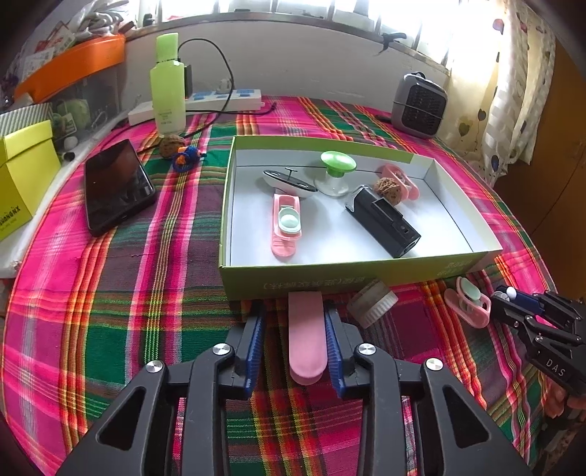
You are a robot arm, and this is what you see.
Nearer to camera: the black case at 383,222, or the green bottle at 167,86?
The black case
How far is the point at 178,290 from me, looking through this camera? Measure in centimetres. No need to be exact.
13 cm
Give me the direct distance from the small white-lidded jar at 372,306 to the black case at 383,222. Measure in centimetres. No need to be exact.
8 cm
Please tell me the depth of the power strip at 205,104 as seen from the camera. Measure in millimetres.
306 mm
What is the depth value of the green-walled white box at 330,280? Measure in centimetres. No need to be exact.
12 cm
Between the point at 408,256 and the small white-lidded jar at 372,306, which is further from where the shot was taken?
The point at 408,256
